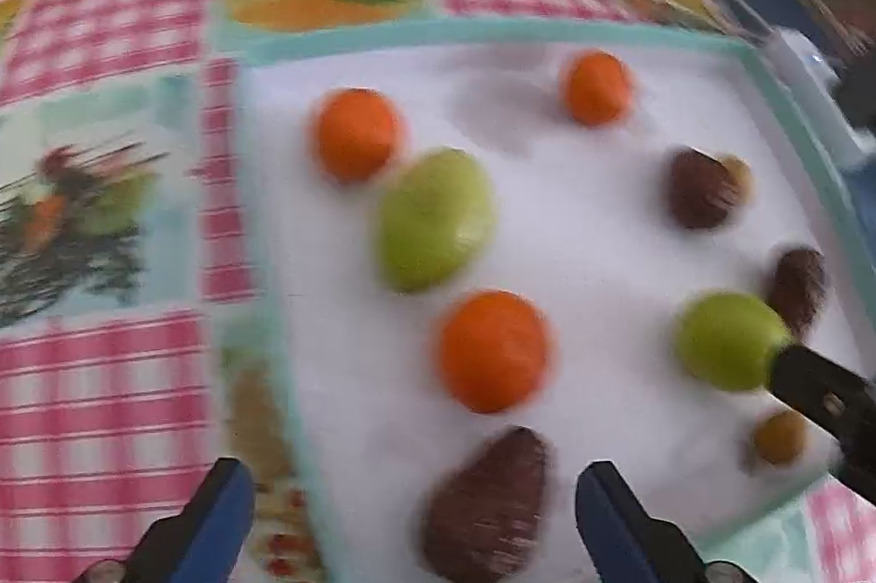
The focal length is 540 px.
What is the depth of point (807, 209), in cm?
24.0
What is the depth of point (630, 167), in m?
0.228
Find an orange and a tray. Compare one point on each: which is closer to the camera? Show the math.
Orange: pixel (494, 342), depth ≈ 15.6 cm
Tray: pixel (586, 236), depth ≈ 21.0 cm
Compare the depths: 15.6 < 21.0
Answer: orange
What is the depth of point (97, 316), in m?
0.175
